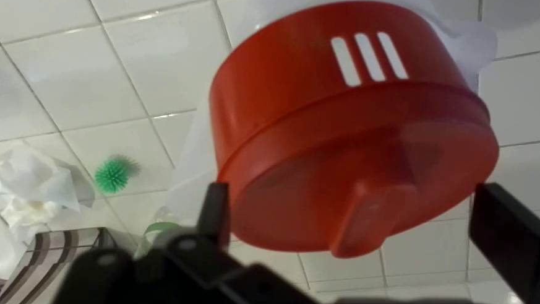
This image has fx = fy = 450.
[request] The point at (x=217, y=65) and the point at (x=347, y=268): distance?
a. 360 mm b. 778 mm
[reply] a.
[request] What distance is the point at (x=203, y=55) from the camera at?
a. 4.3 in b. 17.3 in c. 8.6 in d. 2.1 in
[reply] b.
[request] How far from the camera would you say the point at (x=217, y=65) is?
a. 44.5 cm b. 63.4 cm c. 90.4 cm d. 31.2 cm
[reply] a.
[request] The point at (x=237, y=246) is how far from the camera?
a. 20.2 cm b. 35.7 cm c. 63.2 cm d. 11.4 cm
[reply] c.
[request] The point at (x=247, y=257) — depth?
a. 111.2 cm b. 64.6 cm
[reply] b.
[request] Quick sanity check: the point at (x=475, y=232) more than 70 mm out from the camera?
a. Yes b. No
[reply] a.
